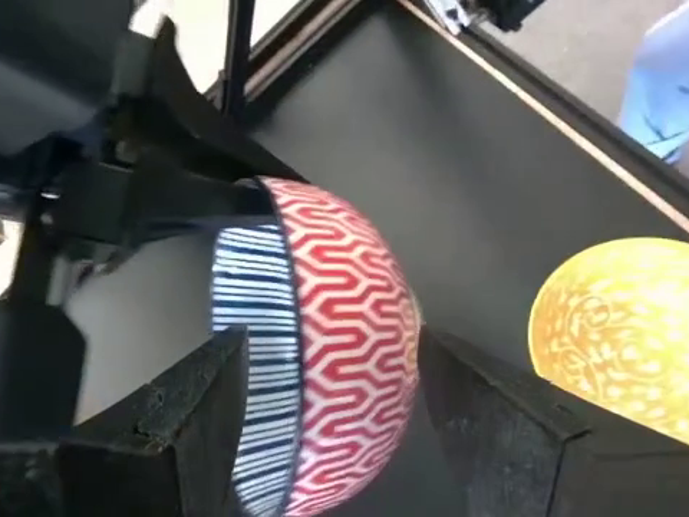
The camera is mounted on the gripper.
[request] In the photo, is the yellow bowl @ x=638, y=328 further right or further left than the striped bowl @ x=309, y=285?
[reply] right
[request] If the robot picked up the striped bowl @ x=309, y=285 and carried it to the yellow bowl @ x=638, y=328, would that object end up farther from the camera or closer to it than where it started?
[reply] farther
